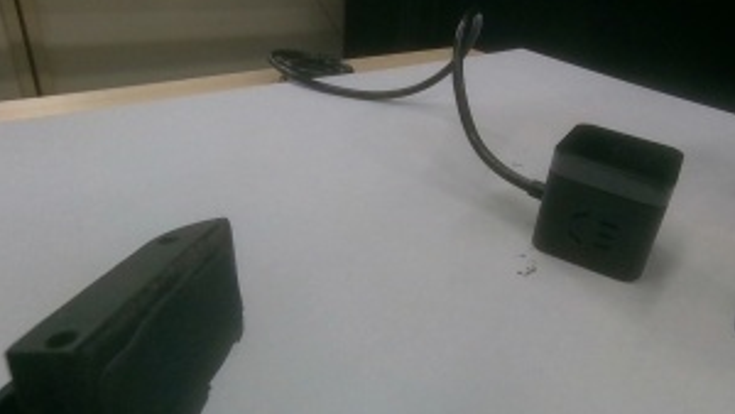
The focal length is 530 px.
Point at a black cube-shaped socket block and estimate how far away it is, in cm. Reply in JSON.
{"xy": [613, 172], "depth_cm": 25.1}
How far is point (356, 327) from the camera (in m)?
0.215
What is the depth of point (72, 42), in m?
1.243
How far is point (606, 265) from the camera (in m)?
0.267
